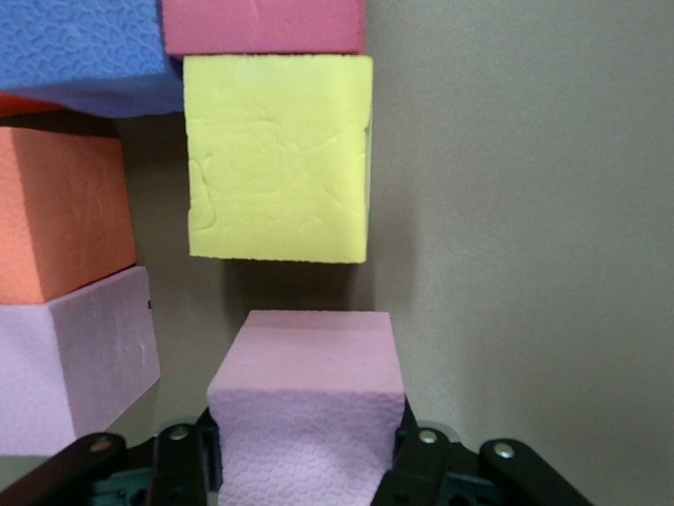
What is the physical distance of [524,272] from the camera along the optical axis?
0.607 ft

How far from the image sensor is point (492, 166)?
17.7cm

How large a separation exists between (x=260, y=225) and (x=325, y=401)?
58mm

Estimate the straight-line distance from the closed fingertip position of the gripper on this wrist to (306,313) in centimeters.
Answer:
4.0

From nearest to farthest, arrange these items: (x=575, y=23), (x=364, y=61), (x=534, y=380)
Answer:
1. (x=364, y=61)
2. (x=575, y=23)
3. (x=534, y=380)

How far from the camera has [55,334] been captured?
13.9cm

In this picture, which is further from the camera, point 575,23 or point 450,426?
point 450,426

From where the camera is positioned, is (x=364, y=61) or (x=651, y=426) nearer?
(x=364, y=61)

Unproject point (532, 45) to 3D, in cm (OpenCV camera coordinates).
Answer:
(7.9, -8.7, 16.6)

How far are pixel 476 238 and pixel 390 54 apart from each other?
3.46 inches

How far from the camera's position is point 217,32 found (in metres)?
0.118

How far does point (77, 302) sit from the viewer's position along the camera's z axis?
0.149 m

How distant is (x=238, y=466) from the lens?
131 mm

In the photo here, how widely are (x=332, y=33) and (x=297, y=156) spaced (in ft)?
0.118

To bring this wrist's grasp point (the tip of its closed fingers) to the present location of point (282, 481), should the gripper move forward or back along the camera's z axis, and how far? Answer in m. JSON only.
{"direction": "back", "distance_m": 0.032}

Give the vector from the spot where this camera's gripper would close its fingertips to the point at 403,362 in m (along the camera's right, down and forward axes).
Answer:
(0.041, -0.012, 0.034)

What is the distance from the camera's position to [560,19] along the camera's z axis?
0.536 ft

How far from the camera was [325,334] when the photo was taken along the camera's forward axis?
0.158 m

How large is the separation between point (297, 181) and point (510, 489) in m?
0.099

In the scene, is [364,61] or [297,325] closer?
[364,61]

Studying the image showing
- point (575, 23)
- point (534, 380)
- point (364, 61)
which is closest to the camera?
point (364, 61)

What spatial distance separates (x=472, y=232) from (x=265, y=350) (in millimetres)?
104

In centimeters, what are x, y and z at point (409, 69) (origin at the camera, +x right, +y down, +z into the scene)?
(2.9, -7.9, 17.1)

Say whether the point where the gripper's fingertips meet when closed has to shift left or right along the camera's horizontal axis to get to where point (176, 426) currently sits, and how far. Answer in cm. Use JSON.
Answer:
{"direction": "left", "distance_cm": 3.7}

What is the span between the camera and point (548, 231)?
0.181 meters

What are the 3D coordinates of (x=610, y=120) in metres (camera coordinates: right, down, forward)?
(0.113, -0.057, 0.170)

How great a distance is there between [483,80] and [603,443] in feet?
0.596
